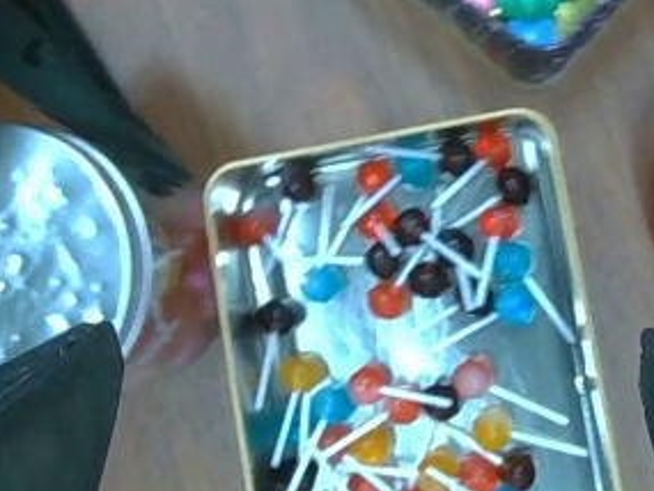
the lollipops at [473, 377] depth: 12.6 inches
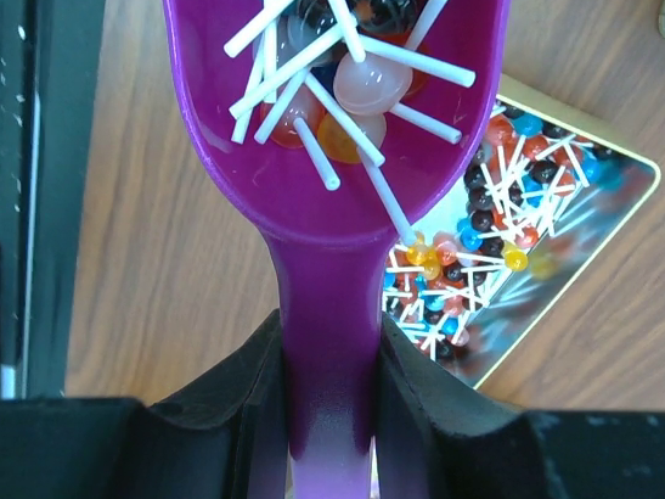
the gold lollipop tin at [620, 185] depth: 9.7 inches
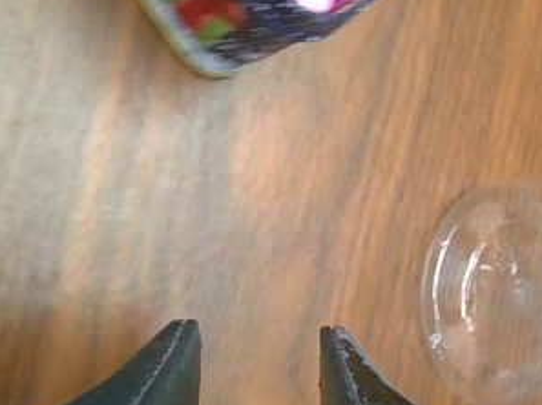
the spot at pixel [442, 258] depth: 9.4 inches
